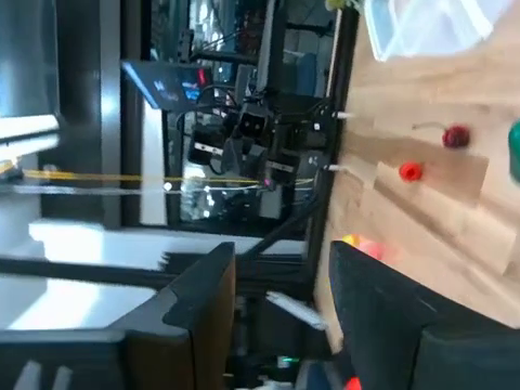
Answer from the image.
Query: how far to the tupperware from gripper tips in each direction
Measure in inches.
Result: Looks like 6.0 in right, 3.5 in up and 10.2 in forward.
